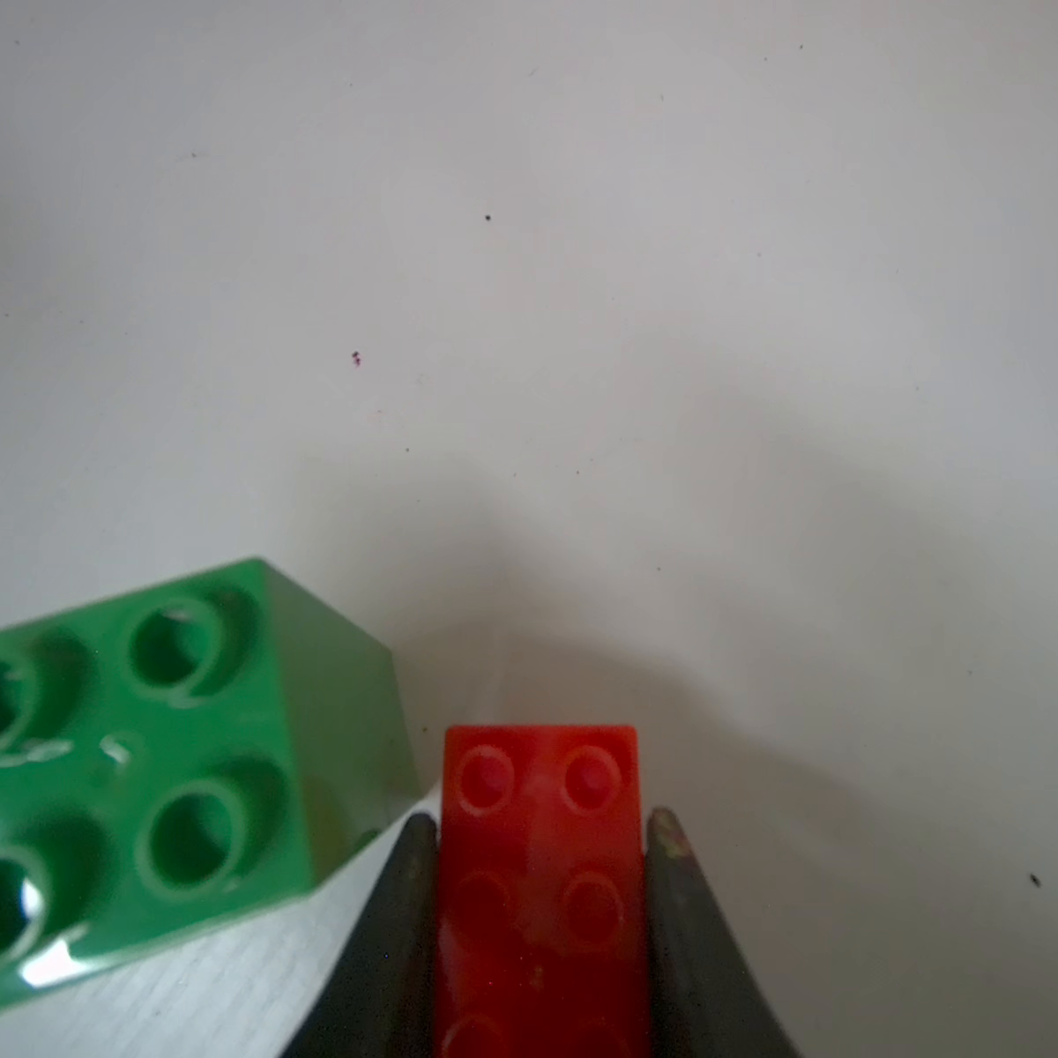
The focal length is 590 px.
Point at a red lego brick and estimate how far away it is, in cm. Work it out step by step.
Position in the image: (542, 868)
Edge pixels: (436, 892), (642, 892)
Size in the image = 642 - 436 = 206 px
True size ≈ 2.8 cm
Depth = focal length × true size / size in the image = 590 × 2.8 / 206 = 8.0 cm
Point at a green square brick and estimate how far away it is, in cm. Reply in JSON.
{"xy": [172, 743], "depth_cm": 5.9}
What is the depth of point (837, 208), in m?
0.19
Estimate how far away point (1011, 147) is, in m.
0.21
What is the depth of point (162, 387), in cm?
14.8
